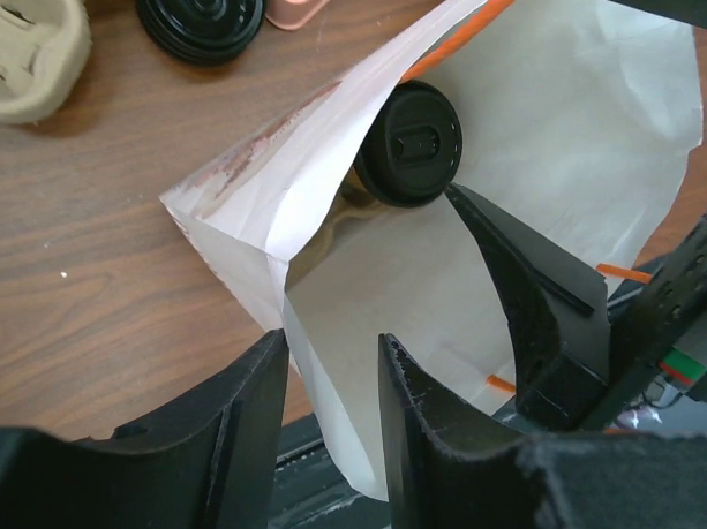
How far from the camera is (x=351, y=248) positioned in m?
0.394

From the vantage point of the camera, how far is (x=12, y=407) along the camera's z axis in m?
0.353

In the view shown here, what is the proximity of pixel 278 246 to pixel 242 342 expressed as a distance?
30.0 centimetres

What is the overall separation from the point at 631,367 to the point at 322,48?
0.390 m

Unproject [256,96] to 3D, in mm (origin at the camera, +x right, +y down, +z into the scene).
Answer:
(-85, -148, 396)

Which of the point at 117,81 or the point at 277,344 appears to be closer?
the point at 277,344

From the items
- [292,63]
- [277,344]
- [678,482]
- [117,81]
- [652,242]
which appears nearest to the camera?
[678,482]

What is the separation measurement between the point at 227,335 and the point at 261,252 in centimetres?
29.2

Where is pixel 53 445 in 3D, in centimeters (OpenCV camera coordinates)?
(-2.5, 1.5, 3.6)

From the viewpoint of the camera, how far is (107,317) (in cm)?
37.1

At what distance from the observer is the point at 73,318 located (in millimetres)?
363

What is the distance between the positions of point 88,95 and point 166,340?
20.8 cm

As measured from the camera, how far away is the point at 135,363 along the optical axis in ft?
1.246

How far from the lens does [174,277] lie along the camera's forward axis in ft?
1.263

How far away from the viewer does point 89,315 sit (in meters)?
0.366

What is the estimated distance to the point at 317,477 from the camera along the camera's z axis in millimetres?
438

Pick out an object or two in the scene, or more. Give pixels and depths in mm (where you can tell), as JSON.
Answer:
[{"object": "takeout coffee", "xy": [410, 144]}, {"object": "spare pulp carrier", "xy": [28, 50], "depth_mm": 316}]

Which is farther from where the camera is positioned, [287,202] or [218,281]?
[218,281]
